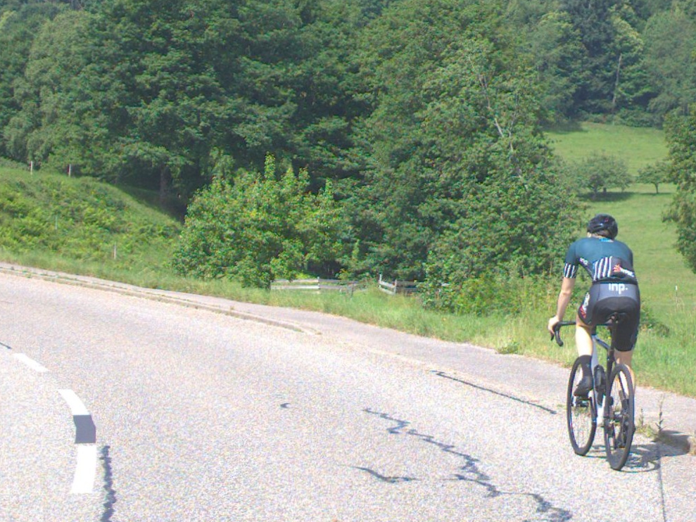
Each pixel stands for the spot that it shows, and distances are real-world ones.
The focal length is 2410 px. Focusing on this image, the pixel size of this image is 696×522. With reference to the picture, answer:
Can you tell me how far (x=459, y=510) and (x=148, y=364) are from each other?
13.6 m

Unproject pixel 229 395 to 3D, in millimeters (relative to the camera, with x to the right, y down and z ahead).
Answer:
(-1111, 1242, 22576)

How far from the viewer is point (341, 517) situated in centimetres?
1338

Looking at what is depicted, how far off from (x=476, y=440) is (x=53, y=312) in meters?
20.4

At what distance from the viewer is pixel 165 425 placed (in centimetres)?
1922

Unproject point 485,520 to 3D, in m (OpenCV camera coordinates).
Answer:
(0.75, 1.41, 13.12)

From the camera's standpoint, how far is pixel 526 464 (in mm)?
16216

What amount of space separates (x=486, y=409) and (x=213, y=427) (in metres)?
2.73

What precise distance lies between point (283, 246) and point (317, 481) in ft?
193

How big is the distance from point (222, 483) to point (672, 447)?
387cm

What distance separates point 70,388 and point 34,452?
6375 mm

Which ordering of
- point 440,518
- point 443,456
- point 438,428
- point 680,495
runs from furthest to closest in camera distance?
point 438,428
point 443,456
point 680,495
point 440,518

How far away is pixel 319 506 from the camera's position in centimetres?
1384

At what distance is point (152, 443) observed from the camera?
701 inches

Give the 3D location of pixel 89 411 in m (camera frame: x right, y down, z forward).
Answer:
(-2.23, 1.29, 20.88)

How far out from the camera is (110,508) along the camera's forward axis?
13.8 m

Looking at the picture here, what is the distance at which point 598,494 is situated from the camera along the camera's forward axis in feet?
47.4

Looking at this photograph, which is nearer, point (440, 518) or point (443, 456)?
point (440, 518)

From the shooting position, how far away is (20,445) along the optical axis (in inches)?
701

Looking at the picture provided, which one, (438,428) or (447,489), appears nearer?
(447,489)

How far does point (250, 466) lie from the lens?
16.2 metres

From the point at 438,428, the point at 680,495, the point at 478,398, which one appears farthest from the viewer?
the point at 478,398

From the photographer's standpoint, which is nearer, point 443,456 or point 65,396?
point 443,456
